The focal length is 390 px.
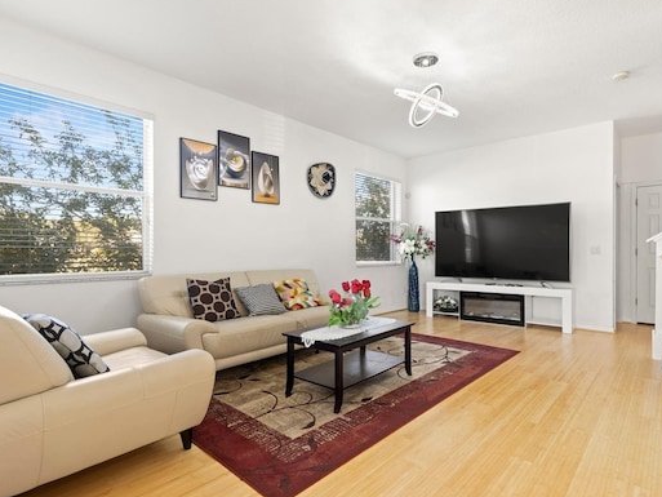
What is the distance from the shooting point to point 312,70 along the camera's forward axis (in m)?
3.55

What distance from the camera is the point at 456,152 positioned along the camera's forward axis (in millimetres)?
6428

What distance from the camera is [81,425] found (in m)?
1.58

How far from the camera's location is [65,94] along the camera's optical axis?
10.2 ft

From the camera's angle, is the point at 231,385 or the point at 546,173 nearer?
the point at 231,385

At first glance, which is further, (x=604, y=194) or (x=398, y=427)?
(x=604, y=194)

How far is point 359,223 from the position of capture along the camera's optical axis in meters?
6.07

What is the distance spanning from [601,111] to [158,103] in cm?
498

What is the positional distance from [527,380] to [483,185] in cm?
368

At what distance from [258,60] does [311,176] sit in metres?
1.94

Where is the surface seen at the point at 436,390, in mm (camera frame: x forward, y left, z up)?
(2927, -808, -1086)

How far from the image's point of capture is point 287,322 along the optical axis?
11.7ft

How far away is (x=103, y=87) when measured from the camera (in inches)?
130

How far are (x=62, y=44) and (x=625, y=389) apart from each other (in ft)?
17.0

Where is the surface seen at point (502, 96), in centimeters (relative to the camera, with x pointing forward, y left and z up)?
(418, -184, 163)

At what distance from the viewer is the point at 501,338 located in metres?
4.66

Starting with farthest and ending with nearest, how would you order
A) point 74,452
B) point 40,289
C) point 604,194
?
point 604,194 → point 40,289 → point 74,452

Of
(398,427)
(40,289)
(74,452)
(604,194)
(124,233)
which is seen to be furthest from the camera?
(604,194)

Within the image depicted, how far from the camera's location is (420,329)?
514 centimetres

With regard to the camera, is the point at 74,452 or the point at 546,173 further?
the point at 546,173

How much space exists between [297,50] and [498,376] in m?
3.21

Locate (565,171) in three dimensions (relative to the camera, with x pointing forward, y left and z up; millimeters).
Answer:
(5385, -3259, 1071)

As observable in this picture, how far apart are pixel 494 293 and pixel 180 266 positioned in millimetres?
4249
